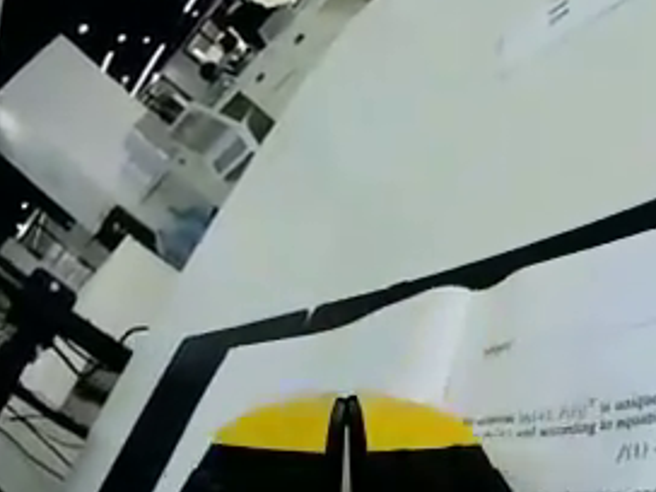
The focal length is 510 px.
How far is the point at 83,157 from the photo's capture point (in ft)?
12.820

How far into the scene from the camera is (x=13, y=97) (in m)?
3.823

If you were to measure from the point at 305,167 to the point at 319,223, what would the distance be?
0.127m

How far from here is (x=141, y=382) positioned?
0.417 meters

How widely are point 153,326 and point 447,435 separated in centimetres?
47.7

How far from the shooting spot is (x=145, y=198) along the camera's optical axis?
4.034 metres

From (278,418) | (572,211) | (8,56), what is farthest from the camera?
(8,56)

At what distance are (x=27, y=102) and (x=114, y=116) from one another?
84.4 centimetres

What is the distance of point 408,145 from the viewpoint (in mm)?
276

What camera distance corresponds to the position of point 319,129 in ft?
1.614

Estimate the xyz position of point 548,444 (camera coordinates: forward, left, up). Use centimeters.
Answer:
(9.1, -4.4, -4.2)

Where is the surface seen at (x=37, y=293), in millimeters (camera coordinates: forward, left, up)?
(501, 320, -61)

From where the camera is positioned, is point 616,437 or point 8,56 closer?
point 616,437

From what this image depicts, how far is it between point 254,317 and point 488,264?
173 mm

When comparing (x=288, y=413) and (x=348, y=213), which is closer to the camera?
(x=288, y=413)

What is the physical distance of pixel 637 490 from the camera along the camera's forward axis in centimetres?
6.9

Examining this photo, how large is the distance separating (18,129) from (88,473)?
4.470 metres

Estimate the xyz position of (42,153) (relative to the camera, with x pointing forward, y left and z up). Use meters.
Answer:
(3.934, 2.516, 0.742)

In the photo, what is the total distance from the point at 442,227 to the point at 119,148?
436.8cm

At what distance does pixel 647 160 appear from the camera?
0.123 meters

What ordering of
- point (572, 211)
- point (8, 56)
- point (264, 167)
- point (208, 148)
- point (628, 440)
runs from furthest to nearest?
point (8, 56)
point (208, 148)
point (264, 167)
point (572, 211)
point (628, 440)

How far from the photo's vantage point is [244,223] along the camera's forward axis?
0.475 meters

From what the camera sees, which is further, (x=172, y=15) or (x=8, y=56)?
(x=172, y=15)
